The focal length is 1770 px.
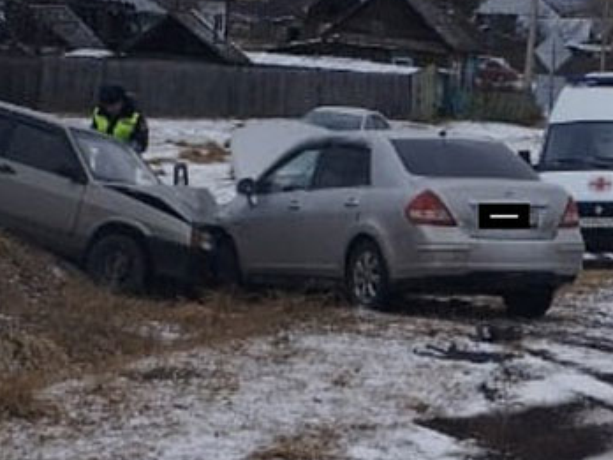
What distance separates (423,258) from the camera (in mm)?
13723

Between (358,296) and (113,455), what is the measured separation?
19.8 ft

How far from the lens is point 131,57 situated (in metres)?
70.1

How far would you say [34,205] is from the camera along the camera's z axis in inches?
598

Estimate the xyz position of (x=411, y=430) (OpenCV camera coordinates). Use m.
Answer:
(0.56, 1.07, 9.51)

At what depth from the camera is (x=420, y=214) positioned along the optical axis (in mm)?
13792

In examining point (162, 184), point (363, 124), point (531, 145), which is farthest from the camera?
point (531, 145)

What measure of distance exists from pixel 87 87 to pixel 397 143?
154 feet

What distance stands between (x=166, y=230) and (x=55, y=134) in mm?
1644

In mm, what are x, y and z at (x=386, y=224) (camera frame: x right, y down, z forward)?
(633, -42, 13993)

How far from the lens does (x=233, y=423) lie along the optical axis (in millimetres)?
9352

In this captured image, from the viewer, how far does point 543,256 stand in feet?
46.0

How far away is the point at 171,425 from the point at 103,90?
28.9ft

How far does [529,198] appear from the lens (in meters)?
14.1

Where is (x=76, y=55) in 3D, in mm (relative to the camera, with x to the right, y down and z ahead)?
(-8272, -6274, 63449)

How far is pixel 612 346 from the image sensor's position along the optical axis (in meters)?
13.5

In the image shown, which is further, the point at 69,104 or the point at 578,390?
the point at 69,104

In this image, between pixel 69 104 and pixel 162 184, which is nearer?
pixel 162 184

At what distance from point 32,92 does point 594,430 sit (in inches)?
2047

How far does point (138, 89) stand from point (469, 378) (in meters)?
52.6

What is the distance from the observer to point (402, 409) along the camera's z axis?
10102 millimetres

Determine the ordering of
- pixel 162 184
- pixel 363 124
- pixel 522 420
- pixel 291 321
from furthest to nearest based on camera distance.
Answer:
1. pixel 363 124
2. pixel 162 184
3. pixel 291 321
4. pixel 522 420

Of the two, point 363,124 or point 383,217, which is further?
point 363,124
